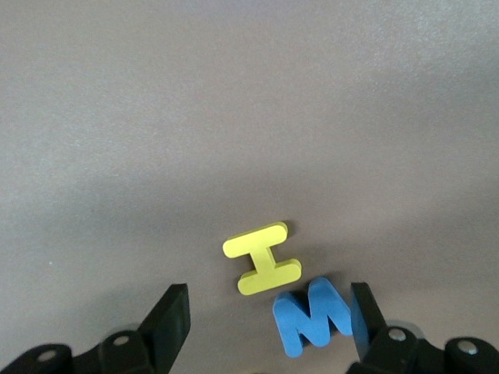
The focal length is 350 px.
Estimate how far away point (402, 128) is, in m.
0.164
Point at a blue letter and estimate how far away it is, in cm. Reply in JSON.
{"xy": [328, 307], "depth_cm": 17.0}
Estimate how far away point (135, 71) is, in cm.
16.6
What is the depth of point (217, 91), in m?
0.166
